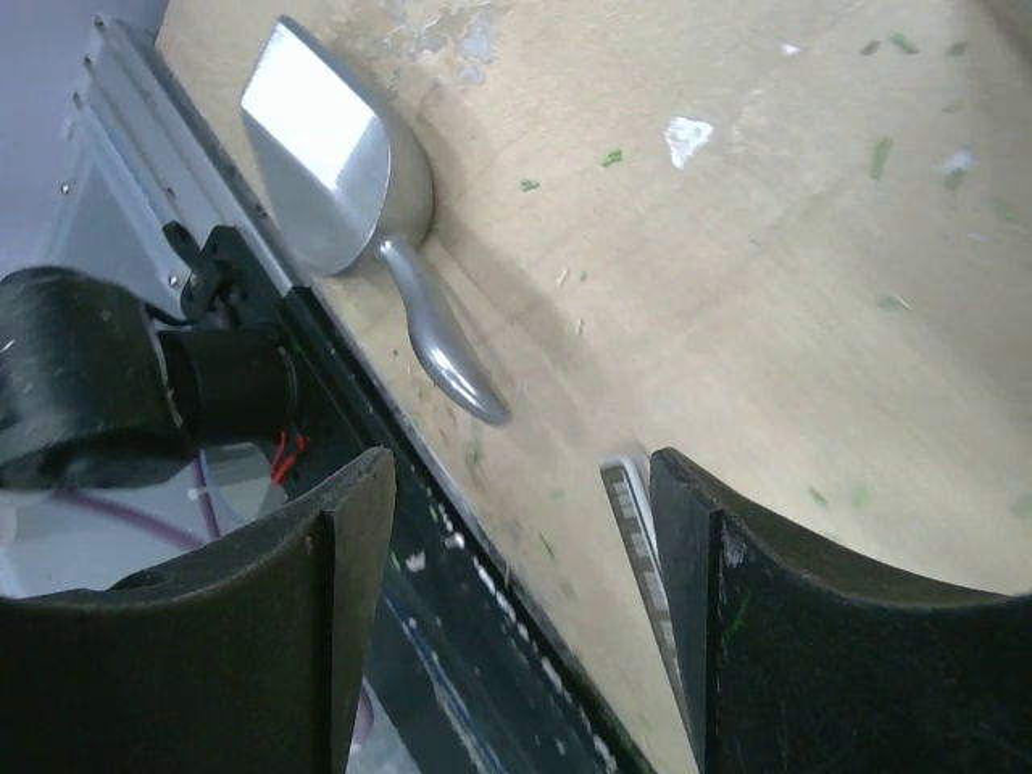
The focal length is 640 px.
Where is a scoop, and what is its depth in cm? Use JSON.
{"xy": [342, 162], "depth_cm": 27.4}
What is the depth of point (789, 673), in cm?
7.2
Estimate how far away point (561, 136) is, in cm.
25.5
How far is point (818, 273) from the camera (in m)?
0.207
